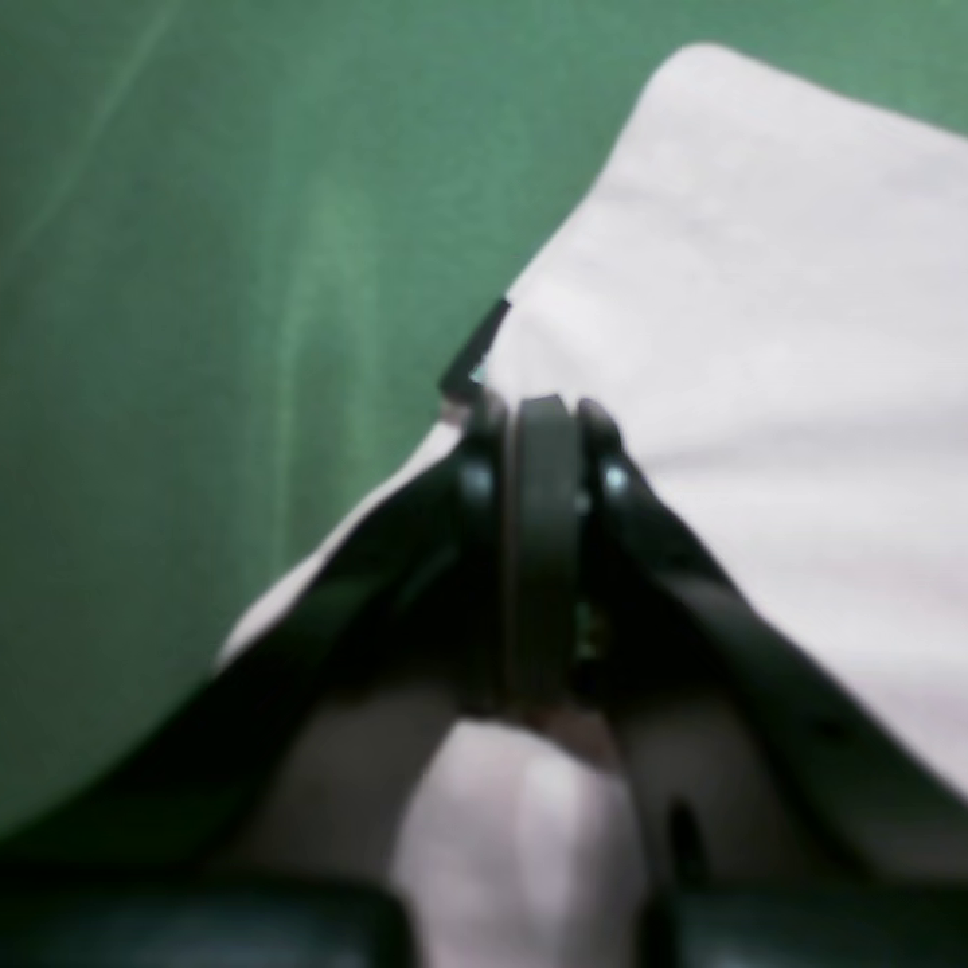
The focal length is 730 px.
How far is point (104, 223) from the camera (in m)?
0.142
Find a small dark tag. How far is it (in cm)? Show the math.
Location: (473, 352)
Edge pixels: (452, 405), (483, 317)
Apparent size = sqrt((483 - 452)**2 + (405 - 317)**2) = 93 px
Real size ~ 1.6 cm
Distance from the camera = focal length * real size / apparent size = 730 * 1.6 / 93 = 12.6 cm
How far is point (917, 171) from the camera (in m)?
0.117
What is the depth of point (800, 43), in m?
0.130
